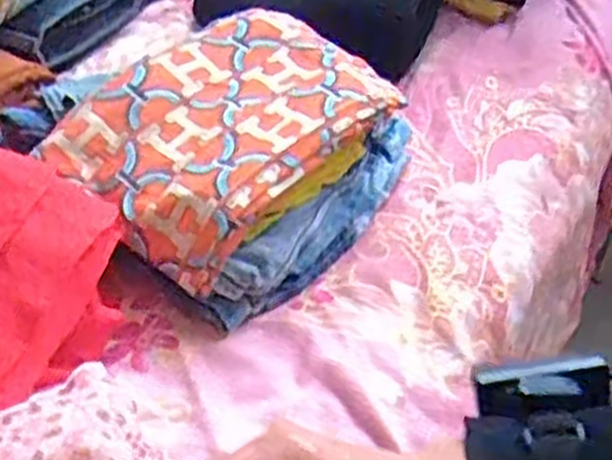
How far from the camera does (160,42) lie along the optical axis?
2.716 ft

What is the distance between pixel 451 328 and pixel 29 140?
14.75 inches

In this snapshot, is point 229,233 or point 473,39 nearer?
point 229,233

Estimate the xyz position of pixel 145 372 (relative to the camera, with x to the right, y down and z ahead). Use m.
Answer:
(-0.113, 0.100, 0.595)

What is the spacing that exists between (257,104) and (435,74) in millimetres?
259

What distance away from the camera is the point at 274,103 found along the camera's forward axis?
0.670 metres

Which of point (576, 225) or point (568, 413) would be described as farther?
point (576, 225)

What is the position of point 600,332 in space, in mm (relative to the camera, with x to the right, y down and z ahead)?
(438, 153, 1302)

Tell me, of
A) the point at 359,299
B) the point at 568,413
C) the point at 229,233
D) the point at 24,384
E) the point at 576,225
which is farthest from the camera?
the point at 576,225

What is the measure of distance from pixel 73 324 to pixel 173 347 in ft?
0.279

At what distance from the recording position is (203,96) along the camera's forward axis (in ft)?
2.231

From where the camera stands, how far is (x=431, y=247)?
2.325 feet

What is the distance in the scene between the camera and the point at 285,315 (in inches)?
25.44

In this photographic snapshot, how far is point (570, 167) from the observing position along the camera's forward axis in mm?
820

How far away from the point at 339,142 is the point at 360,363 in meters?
0.169

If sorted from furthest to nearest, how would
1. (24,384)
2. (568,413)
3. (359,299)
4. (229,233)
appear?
(359,299) > (229,233) > (24,384) > (568,413)

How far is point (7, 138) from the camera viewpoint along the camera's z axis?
2.333 feet

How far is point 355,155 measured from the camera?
71.3 cm

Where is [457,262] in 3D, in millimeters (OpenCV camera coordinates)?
(122, 26, 697)

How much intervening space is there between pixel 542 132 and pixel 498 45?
0.118 meters

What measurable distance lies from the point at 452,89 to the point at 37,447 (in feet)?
1.786

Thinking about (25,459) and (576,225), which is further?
(576,225)

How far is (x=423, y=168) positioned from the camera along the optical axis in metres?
0.766
